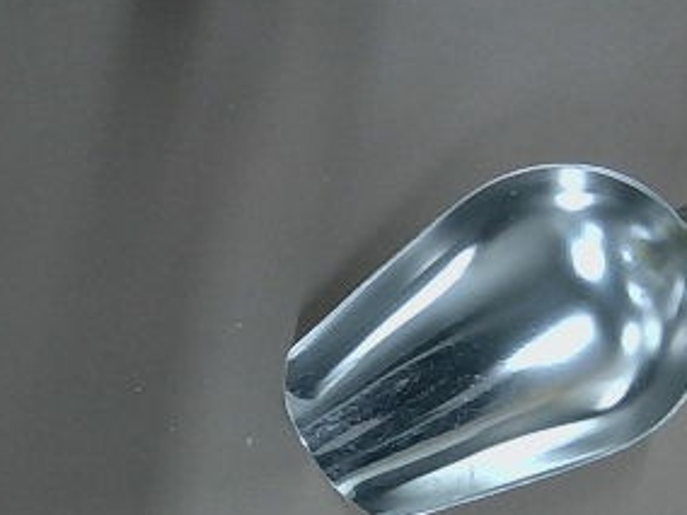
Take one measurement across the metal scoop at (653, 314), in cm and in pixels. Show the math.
Actual span ≈ 8.0 cm
Endpoints: (605, 170), (681, 399)
Apparent span = √((681 - 605)² + (399 - 170)²) = 241 px
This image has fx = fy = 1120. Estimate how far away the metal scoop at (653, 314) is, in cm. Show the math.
Distance from the camera = focal length × actual span / apparent span = 1120 × 8.0 / 241 = 37.2 cm
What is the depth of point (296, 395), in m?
0.396
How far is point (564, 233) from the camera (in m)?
0.365
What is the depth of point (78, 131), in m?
0.399
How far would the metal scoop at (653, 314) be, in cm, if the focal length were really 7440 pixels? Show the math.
Distance from the camera = focal length × actual span / apparent span = 7440 × 8.0 / 241 = 247.0 cm
